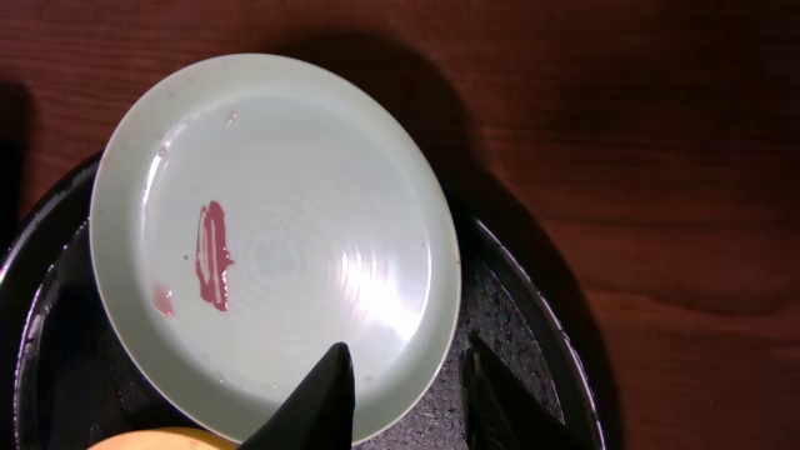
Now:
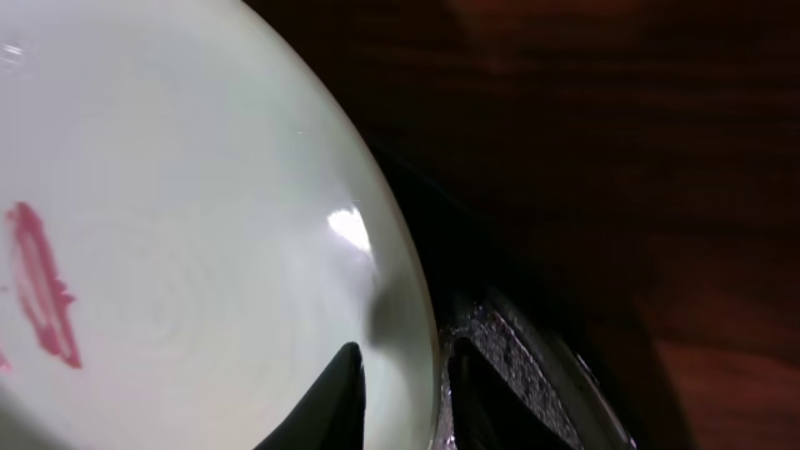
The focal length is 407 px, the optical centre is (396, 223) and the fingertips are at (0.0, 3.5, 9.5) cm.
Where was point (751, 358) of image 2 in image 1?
[634, 296]
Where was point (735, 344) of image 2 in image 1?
[625, 288]
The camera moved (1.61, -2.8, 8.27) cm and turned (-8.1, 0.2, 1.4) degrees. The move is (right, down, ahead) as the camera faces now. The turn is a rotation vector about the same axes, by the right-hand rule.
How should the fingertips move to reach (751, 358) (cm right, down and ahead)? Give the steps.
In image 1: (634, 296)
Lens distortion: small
Corrected for the turn = (634, 296) rotated by (8.1, -0.2, -1.4) degrees = (630, 232)
Disparity in y = 232 - 358 = -126 px
Pixels from centre = 232 - 223 = 9 px
Depth = (focal length × move down - pixels from centre × move ahead) / disparity = (407 × (-2.8) - 9 × 8.27) / (-126) = (-1139.6 - 74.43) / (-126) = -1214.03 / (-126) = 9.6 cm
Right of the camera = (x - centre x) × depth / focal length = (751 - 396) × 9.6 / 407 = 8.4 cm
Down from the camera = (y - centre y) × depth / focal length = (358 - 223) × 9.6 / 407 = 3.2 cm
Offset = (right, down, depth) - fingertips = (8.4, 3.2, 9.6) - (0.0, 3.5, 9.5) = (8.4, -0.3, 0.1) cm
If I closed now, would that point be between the fingertips? no
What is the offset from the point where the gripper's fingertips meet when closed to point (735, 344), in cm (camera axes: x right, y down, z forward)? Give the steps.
In image 1: (625, 288)
Lens distortion: small
Corrected for the turn = (625, 288) rotated by (8.1, -0.2, -1.4) degrees = (621, 224)
Disparity in y = 224 - 344 = -120 px
Pixels from centre = 224 - 223 = 1 px
Depth = (focal length × move down - pixels from centre × move ahead) / disparity = (407 × (-2.8) - 1 × 8.27) / (-120) = (-1139.6 - 8.27) / (-120) = -1147.87 / (-120) = 9.6 cm
Right of the camera = (x - centre x) × depth / focal length = (735 - 396) × 9.6 / 407 = 8.0 cm
Down from the camera = (y - centre y) × depth / focal length = (344 - 223) × 9.6 / 407 = 2.9 cm
Offset = (right, down, depth) - fingertips = (8.0, 2.9, 9.6) - (0.0, 3.5, 9.5) = (8.0, -0.6, 0.1) cm
If I closed now, would that point be between the fingertips? no
